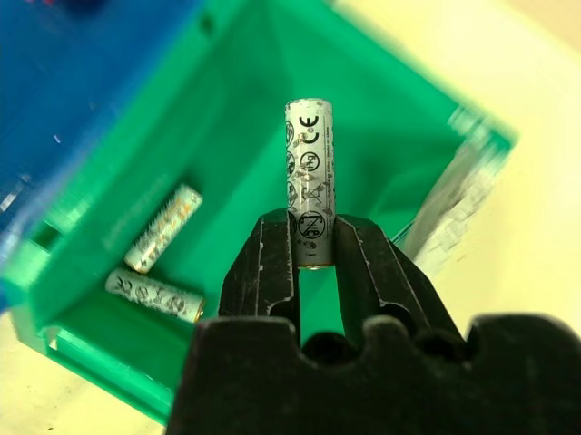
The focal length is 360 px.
[request] Find the depth of the point at column 178, row 91. Use centimetres. Reply in plain English.
[reply] Maybe 13 cm.
[request] What is the distance between the camera and the point at column 70, row 321? Use centimetres. Reply in plain English.
[reply] Somewhere near 14 cm.
[request] What's the depth to the point at column 243, row 256? Use centimetres. Reply in plain English.
[reply] Somewhere near 7 cm.
[request] Could you estimate how far the point at column 213, row 241 is from the camera? Use centimetres. Reply in plain English.
[reply] The point at column 213, row 241 sits about 20 cm away.
[request] Looking at this photo, what's the depth of the point at column 134, row 245? Use centimetres. Reply in plain English.
[reply] That's 19 cm.
[request] What is the distance between the camera and the point at column 298, row 176? Use centimetres. Reply in plain English.
[reply] Maybe 10 cm.
[request] what depth is the point at column 371, row 394 at
Use centimetres. Reply in plain English.
[reply] Around 5 cm.
